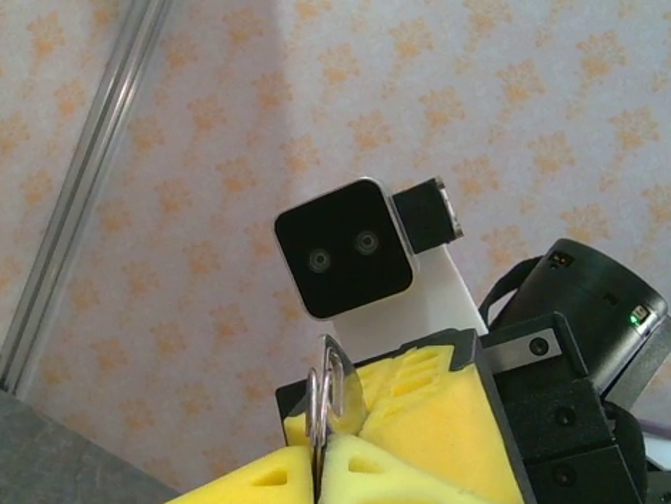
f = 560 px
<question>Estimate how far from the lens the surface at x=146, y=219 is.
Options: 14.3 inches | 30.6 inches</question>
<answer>30.6 inches</answer>
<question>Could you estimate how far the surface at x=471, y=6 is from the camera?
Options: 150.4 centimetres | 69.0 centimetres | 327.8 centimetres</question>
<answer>69.0 centimetres</answer>
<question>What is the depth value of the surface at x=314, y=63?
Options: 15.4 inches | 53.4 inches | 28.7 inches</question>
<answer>28.7 inches</answer>
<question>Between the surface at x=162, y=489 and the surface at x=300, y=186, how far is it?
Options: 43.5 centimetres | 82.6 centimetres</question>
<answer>43.5 centimetres</answer>
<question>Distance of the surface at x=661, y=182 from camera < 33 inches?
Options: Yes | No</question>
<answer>Yes</answer>
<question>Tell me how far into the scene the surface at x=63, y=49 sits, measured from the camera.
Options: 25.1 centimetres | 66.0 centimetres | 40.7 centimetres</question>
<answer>66.0 centimetres</answer>
